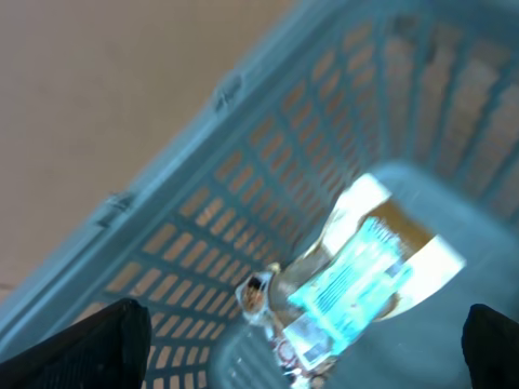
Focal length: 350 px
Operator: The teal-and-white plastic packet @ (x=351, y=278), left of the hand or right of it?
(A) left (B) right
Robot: B
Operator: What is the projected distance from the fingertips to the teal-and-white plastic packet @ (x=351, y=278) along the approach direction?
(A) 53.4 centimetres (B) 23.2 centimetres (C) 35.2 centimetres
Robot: B
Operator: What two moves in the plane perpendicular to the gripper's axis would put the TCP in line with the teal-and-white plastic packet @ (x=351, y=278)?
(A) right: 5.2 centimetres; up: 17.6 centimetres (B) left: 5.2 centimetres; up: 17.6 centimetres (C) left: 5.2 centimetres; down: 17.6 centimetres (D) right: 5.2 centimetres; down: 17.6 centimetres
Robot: D
